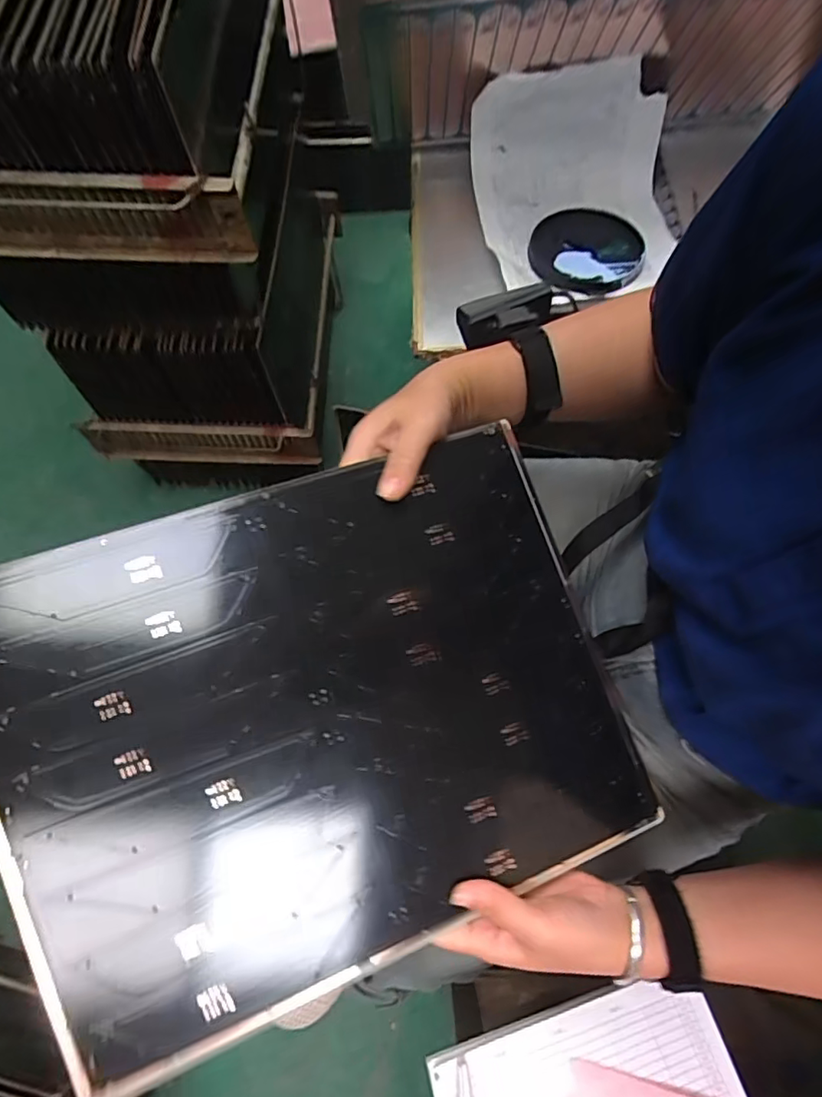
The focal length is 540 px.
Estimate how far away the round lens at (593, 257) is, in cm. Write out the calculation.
Edge pixels: (527, 252), (645, 252)
Real size ≈ 12.9 cm
Size in the image = 645 - 527 = 118 px
Distance = focal length * real size / size in the image = 540 * 12.9 / 118 = 59.0 cm
